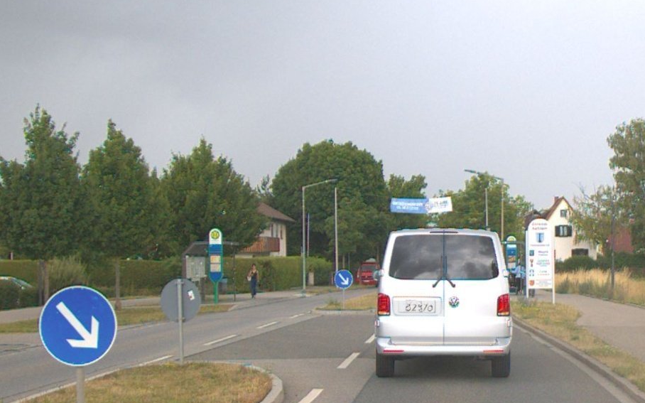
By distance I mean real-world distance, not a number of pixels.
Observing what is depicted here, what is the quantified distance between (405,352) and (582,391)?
2369 millimetres

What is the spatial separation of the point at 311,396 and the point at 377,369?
3607 millimetres

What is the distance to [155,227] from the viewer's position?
44.8m

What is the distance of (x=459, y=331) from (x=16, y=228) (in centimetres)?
2457

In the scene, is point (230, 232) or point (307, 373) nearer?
point (307, 373)

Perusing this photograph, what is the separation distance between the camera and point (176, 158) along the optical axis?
182 ft

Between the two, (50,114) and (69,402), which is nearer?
(69,402)

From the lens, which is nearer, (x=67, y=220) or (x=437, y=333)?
(x=437, y=333)

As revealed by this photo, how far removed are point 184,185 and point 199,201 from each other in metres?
1.10

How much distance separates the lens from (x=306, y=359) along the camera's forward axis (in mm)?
18989

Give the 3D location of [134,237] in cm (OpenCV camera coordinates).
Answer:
(-703, 132, 4470)

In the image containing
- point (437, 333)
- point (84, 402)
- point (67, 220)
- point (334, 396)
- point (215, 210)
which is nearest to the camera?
point (84, 402)

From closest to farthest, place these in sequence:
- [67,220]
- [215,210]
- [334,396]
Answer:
[334,396] < [67,220] < [215,210]

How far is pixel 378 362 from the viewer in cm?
1813

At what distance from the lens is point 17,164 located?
36931mm

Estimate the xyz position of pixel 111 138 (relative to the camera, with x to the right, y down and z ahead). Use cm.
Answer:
(-789, -224, 4506)

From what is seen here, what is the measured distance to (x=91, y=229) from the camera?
123 feet

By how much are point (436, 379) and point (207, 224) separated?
129 feet

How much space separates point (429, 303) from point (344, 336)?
10.4m

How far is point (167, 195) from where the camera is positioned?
150ft

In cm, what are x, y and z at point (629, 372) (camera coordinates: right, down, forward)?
(399, 212, 1459)

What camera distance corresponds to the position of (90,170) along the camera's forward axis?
147 feet

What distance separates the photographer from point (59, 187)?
36915 millimetres
